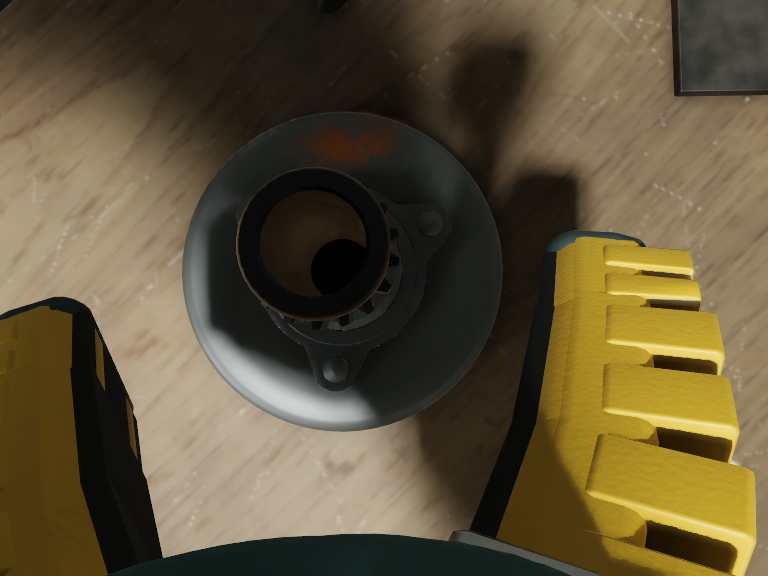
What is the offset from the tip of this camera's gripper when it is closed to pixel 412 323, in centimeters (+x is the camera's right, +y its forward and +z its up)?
(2.1, 9.5, 0.0)

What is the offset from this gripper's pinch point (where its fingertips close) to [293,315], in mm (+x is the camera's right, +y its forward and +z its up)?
(-8, 9, 7)

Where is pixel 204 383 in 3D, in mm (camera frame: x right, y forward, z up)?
(-72, 247, -38)

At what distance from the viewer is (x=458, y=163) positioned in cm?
21.5

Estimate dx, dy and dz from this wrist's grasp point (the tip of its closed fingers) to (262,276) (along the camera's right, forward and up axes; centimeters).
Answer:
(-1.4, 0.9, 1.4)

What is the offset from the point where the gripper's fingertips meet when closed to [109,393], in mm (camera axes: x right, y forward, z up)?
(-37, -10, -6)

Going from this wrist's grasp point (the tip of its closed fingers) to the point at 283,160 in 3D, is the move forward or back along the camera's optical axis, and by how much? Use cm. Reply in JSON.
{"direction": "forward", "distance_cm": 9.6}

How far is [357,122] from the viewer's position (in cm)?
21.4

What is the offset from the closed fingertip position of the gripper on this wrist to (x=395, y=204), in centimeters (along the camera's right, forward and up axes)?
(1.5, 9.3, 4.1)

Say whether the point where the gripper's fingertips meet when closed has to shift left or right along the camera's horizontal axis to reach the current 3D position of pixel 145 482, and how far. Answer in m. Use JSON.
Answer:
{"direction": "left", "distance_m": 0.032}

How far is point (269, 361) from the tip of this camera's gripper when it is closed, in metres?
0.099

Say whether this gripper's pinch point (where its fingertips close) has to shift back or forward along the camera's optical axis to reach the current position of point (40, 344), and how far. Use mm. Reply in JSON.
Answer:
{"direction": "back", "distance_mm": 18}

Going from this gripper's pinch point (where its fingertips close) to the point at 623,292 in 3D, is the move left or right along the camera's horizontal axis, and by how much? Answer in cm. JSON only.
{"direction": "right", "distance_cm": 4.7}

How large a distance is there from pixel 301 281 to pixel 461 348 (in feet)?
0.209

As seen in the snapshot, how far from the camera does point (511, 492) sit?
6.9cm

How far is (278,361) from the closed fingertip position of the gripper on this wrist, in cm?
9.9

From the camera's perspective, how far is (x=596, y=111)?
25.0 centimetres

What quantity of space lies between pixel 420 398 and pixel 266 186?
109mm

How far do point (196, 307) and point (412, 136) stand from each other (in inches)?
3.74

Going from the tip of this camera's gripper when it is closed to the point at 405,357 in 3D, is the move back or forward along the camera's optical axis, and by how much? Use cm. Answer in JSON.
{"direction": "forward", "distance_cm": 9.4}
